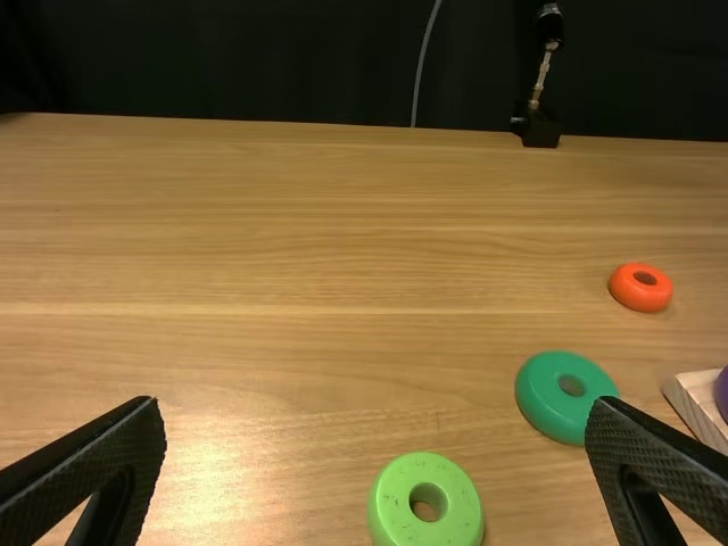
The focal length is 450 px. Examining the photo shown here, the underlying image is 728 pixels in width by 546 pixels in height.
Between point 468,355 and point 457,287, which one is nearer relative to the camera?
point 468,355

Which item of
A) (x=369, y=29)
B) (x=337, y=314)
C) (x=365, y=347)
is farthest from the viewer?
(x=369, y=29)

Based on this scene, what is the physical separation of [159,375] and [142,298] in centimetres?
7.3

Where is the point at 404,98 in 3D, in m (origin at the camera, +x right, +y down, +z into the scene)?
(0.054, -0.257, 0.661)

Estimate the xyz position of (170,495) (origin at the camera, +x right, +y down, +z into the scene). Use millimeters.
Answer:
(-94, 107, 209)

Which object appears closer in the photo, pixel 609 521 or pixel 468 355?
pixel 609 521

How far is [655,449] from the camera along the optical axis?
65 millimetres

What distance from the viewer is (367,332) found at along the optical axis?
0.300 meters

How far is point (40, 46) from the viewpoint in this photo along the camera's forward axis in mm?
606

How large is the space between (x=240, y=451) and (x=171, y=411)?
0.048 metres

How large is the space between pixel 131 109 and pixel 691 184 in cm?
76.1

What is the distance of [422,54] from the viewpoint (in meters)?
0.625

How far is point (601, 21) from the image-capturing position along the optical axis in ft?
2.053

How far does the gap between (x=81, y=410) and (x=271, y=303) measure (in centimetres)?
12.8

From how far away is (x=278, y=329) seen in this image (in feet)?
0.973

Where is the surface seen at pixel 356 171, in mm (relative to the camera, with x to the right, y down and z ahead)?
(-12, -108, 483)

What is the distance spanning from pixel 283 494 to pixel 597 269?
1.001 ft

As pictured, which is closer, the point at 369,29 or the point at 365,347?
the point at 365,347

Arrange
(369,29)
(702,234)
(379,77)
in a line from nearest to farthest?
(702,234)
(369,29)
(379,77)

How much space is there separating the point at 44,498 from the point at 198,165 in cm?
45.7

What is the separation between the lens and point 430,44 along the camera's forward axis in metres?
0.625

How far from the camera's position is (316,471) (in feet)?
0.731

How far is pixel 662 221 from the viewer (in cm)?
44.5
